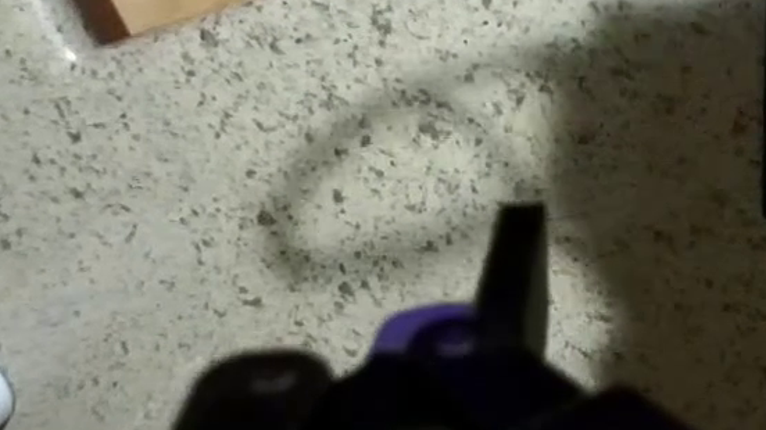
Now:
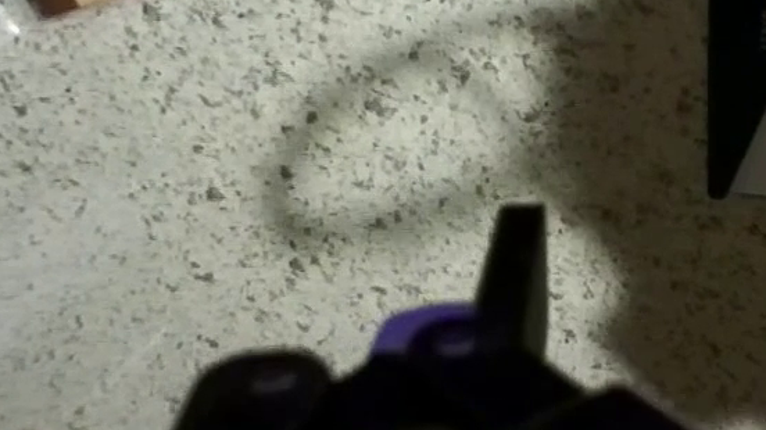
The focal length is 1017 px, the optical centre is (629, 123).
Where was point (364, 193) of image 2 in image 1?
[416, 216]
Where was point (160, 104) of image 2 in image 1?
[214, 129]
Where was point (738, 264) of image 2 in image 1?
out of view
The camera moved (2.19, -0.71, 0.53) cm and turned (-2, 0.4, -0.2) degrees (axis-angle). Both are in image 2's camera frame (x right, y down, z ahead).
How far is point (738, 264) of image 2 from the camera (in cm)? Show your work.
Match in image 1: out of view, so can't triangulate
Depth ≈ 49.8 cm
